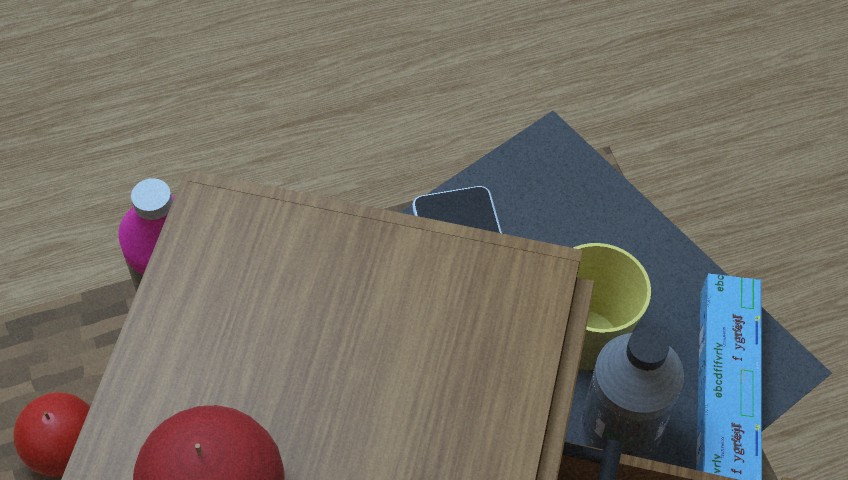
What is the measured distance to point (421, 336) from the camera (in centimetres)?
77.5

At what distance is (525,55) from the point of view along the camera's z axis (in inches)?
91.01

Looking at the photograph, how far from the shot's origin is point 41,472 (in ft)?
3.458

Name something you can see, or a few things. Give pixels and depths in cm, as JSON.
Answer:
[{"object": "bottle", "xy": [632, 392], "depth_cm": 100.0}]

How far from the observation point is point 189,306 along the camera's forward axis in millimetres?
784

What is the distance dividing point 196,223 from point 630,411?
378 millimetres

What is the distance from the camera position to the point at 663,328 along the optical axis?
1.161 meters

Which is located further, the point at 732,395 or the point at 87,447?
the point at 732,395

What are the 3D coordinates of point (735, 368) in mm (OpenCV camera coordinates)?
(258, 106, 1103)

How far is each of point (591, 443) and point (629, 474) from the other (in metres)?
0.081

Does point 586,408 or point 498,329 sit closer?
point 498,329

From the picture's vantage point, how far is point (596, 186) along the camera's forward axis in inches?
48.76

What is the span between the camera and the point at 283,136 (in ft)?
7.264

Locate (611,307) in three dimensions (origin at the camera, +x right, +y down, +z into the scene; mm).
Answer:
(161, 58, 1146)

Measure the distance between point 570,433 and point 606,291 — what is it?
0.125 m

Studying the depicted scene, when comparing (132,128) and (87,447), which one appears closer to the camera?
(87,447)

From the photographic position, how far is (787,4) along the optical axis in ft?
7.811

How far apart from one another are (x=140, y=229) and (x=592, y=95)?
134.9 centimetres
